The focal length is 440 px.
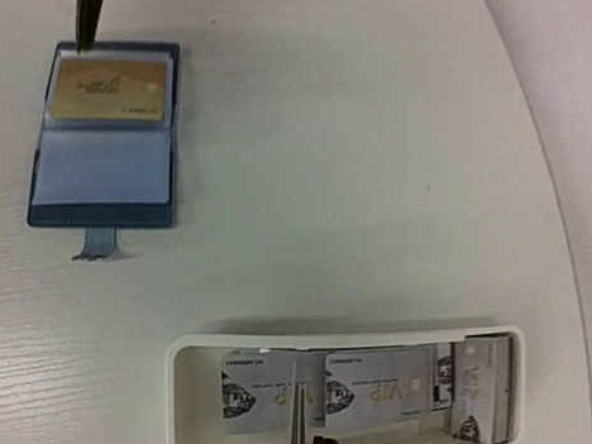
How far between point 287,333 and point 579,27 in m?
0.470

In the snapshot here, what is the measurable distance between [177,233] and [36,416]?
0.165 m

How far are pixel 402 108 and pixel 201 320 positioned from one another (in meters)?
0.265

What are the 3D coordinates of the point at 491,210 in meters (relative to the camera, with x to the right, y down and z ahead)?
(0.194, -0.013, 0.404)

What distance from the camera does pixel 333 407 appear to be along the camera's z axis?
276 mm

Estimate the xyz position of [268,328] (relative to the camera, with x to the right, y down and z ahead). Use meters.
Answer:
(-0.019, 0.076, 0.305)

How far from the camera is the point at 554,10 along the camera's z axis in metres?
0.430

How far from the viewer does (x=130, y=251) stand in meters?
0.286

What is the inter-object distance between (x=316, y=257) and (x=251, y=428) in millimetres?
135

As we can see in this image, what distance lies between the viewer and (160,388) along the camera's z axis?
0.883 ft

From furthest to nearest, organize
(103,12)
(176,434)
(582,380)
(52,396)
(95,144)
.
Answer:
1. (582,380)
2. (103,12)
3. (95,144)
4. (52,396)
5. (176,434)

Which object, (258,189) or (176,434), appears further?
(258,189)

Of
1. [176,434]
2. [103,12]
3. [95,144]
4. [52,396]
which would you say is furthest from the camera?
[103,12]

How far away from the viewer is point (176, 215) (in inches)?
11.92

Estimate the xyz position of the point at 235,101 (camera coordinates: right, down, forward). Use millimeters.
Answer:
(-48, -97, 341)

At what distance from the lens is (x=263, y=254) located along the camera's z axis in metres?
0.317

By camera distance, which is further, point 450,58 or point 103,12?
point 450,58

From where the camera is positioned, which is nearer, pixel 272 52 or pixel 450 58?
pixel 272 52

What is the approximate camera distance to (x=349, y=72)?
0.386 m

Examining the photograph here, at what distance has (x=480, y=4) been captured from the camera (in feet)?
1.628

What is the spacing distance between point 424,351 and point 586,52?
0.391 meters

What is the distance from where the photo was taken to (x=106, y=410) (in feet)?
0.832

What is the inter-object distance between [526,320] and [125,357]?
1.205 ft
